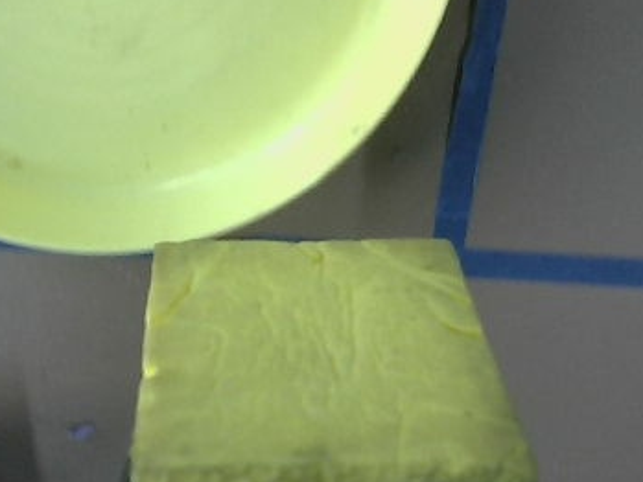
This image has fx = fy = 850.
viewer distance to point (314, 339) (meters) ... 0.14
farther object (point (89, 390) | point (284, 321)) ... point (89, 390)
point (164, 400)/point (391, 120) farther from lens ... point (391, 120)
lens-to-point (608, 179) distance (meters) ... 0.25
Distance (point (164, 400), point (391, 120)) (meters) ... 0.13
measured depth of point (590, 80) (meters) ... 0.24
